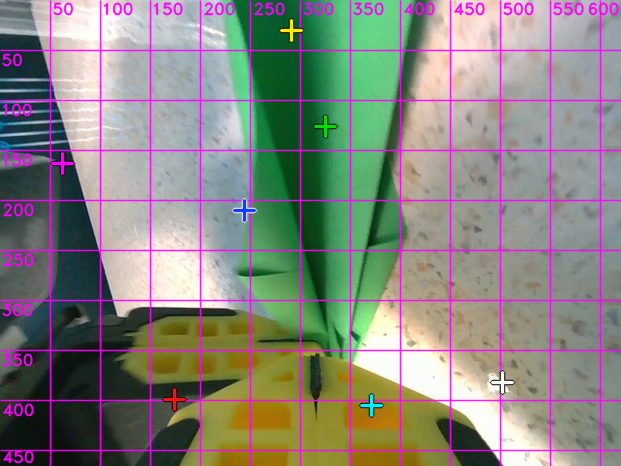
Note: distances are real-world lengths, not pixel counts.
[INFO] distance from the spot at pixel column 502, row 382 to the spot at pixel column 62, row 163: 74 centimetres
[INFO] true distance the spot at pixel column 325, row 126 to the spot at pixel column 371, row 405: 7 centimetres
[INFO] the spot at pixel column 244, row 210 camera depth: 17 centimetres
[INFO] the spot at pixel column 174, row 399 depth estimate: 10 centimetres
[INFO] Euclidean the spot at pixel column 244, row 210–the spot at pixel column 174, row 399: 9 centimetres
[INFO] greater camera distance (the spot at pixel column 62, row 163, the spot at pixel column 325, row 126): the spot at pixel column 62, row 163
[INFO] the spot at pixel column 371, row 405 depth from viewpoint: 7 centimetres
